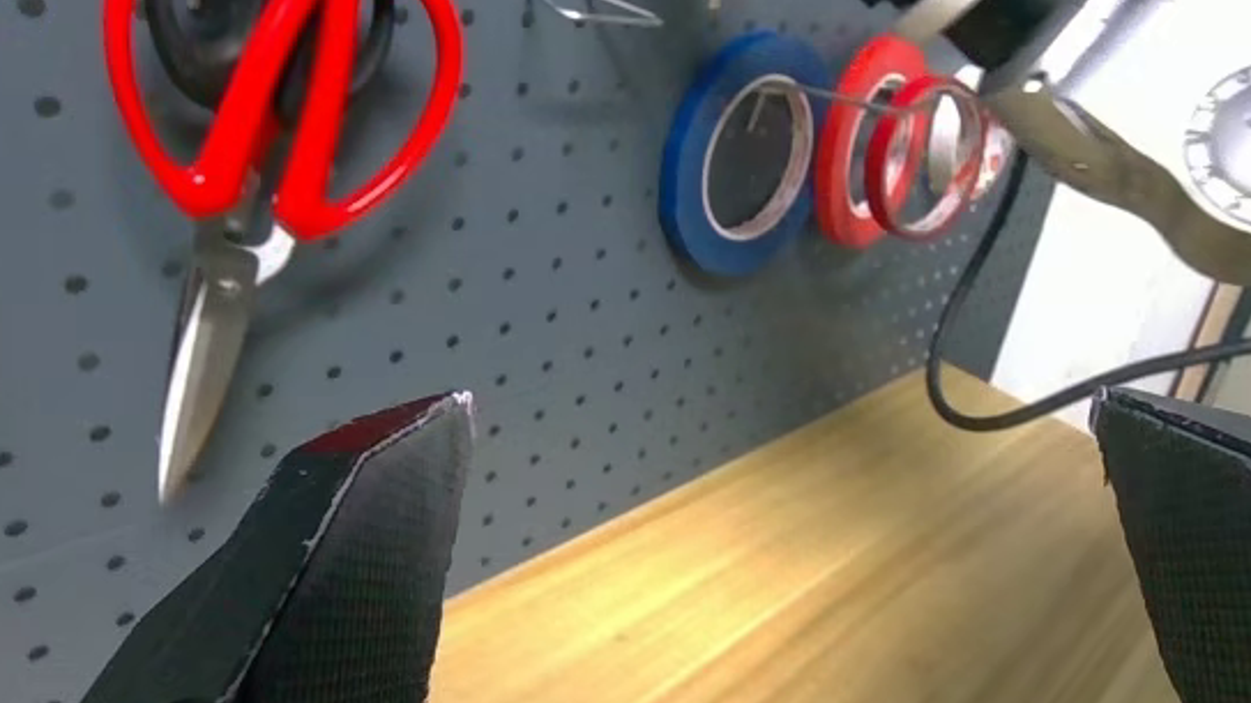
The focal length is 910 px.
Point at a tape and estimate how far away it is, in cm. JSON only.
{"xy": [752, 65], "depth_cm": 38.8}
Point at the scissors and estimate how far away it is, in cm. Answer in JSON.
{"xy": [254, 86], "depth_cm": 22.0}
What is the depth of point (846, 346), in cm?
58.7
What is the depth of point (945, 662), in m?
0.441
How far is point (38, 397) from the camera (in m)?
0.250
